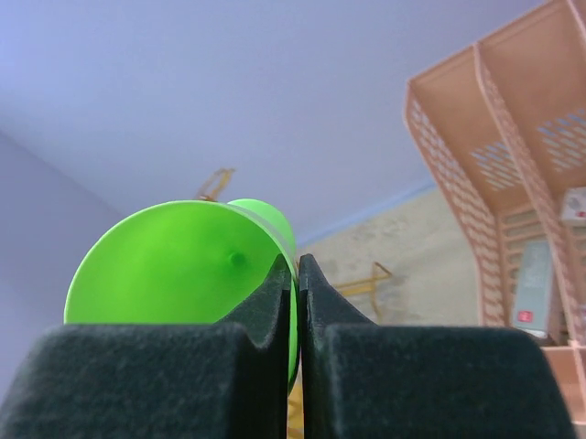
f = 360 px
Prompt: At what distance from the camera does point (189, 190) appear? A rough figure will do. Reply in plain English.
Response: 34 inches from the camera.

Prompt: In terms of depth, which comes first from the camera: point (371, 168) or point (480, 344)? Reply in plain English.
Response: Point (480, 344).

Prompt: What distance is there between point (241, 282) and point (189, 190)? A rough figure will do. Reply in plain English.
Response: About 29 inches apart.

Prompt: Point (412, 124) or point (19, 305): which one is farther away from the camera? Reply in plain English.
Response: Point (19, 305) is the more distant one.

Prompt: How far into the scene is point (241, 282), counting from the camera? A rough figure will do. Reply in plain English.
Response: 7 inches.

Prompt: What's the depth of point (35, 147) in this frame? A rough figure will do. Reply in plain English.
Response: Roughly 33 inches.

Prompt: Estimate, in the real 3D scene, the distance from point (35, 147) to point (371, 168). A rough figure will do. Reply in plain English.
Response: Just about 31 inches.

